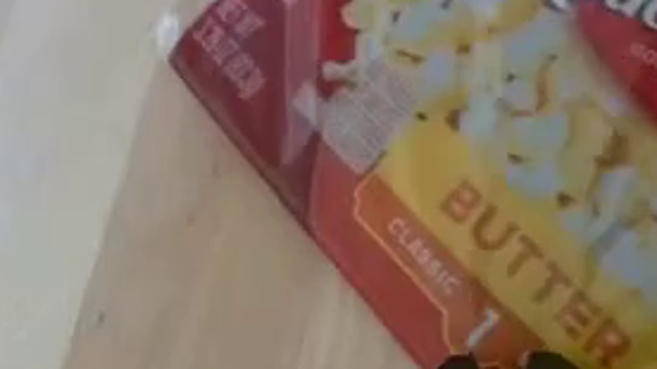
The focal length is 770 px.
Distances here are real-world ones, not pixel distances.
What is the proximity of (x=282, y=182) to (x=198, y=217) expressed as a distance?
2.0cm

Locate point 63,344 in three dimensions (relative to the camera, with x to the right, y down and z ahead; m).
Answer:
(-0.046, 0.028, 0.139)

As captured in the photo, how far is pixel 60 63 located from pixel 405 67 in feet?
0.27

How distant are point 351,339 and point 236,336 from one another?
2.0 centimetres

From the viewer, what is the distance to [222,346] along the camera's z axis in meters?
0.12

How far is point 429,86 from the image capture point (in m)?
0.12

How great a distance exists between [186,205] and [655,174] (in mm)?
80

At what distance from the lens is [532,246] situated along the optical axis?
0.10 m

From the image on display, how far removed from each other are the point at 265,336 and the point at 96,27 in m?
0.08

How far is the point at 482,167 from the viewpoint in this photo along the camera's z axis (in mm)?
108

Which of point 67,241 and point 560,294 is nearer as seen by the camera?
point 560,294

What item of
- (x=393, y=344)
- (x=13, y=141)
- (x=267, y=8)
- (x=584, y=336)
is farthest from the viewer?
(x=13, y=141)

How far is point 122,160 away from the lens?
151mm

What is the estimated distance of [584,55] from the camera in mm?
106

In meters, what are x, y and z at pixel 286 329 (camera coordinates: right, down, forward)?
(-0.006, 0.023, 0.122)

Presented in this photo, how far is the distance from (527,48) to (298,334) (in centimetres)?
5.5

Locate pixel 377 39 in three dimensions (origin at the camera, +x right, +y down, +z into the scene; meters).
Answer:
(0.008, -0.022, 0.124)

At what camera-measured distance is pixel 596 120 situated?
10.2cm

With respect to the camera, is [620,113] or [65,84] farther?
[65,84]

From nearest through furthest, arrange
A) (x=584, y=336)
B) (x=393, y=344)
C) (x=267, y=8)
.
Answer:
1. (x=584, y=336)
2. (x=393, y=344)
3. (x=267, y=8)

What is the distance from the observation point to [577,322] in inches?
3.68

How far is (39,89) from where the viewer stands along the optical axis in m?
0.17

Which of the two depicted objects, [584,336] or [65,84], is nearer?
[584,336]
